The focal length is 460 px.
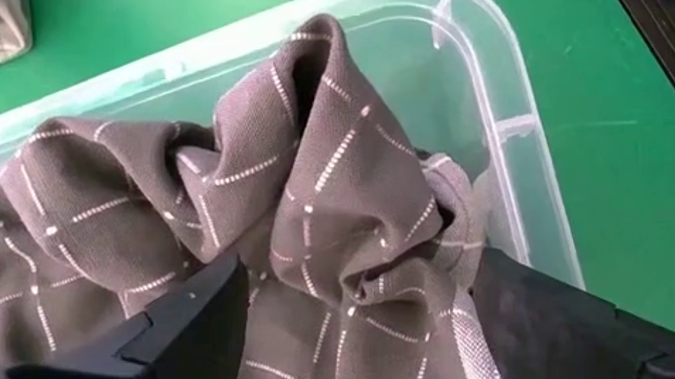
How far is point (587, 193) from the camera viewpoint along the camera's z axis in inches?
9.45

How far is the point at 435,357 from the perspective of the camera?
146 millimetres

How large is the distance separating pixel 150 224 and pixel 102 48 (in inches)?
9.47

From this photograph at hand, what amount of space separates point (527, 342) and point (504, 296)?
10 millimetres

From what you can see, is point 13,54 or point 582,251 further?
point 13,54

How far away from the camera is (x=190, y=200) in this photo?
156mm

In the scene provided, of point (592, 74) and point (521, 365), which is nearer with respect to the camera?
point (521, 365)

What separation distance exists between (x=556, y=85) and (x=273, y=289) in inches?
7.31

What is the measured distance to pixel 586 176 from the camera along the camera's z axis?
24.1 cm

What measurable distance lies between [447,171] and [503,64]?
0.054 meters

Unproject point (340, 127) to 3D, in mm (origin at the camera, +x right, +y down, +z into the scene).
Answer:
(1, -17, 125)

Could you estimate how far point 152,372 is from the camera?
5.6 cm

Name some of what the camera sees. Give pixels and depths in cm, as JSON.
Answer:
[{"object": "dark grey towel", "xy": [314, 191], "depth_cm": 12.9}]

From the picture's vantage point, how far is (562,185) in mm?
244

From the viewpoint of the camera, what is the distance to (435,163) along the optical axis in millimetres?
171

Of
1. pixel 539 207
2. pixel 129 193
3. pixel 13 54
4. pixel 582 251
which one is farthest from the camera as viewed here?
pixel 13 54

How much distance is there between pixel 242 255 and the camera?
164 mm

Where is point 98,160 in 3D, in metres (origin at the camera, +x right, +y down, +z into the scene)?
(-0.083, -0.010, 0.154)
